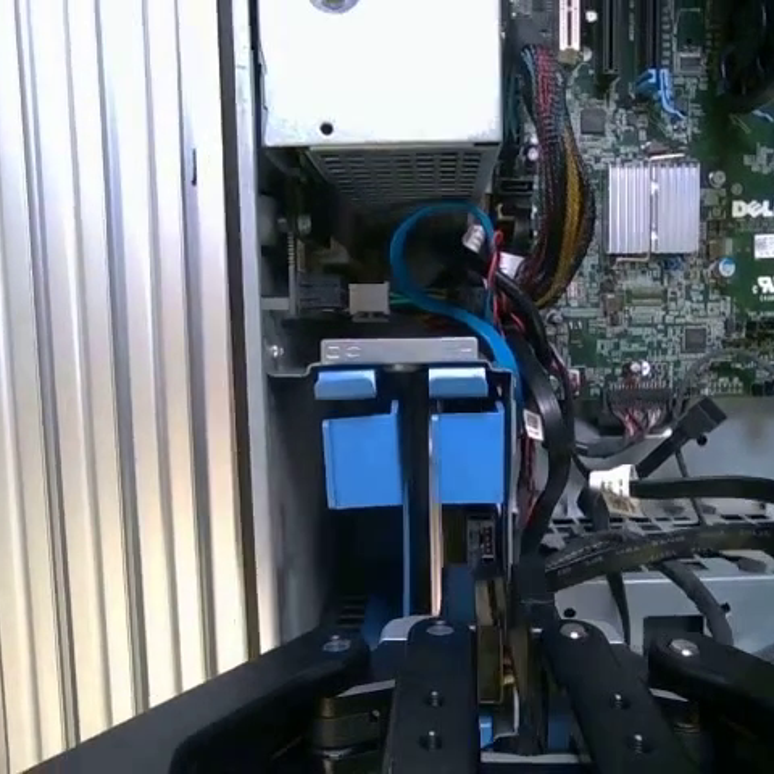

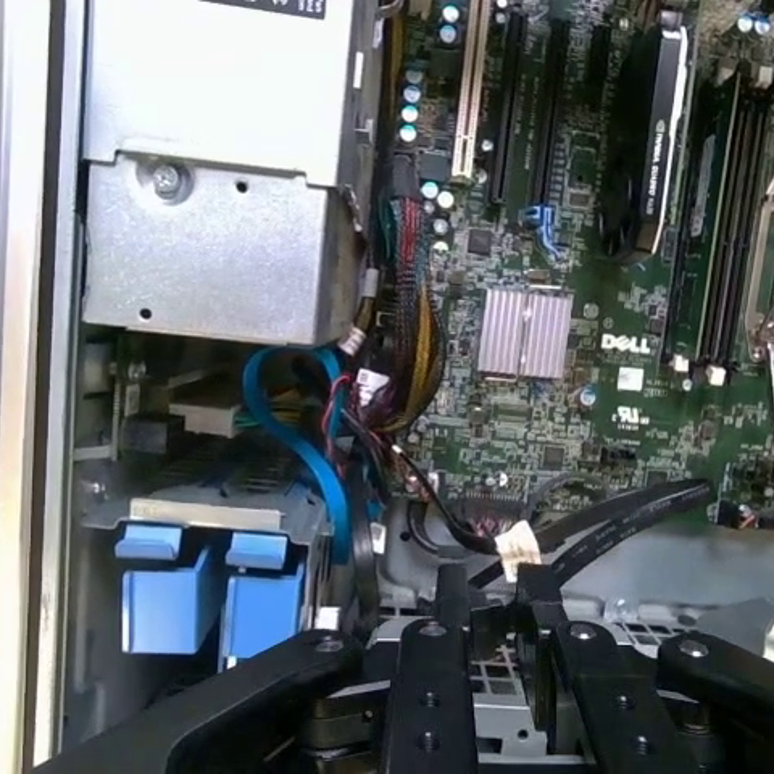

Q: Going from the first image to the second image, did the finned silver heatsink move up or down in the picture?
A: down
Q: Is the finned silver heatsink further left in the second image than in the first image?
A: yes
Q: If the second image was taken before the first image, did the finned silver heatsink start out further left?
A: yes
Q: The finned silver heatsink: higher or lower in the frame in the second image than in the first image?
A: lower
